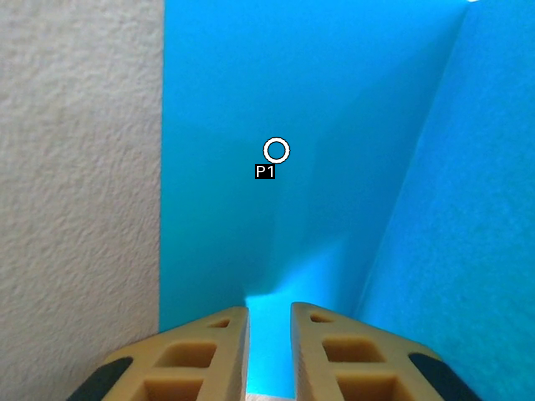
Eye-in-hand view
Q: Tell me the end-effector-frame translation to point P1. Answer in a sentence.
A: Relative to the gripper's fingertips, point P1 is positioned 0.1 inches right, 2.0 inches up and 0.2 inches back.
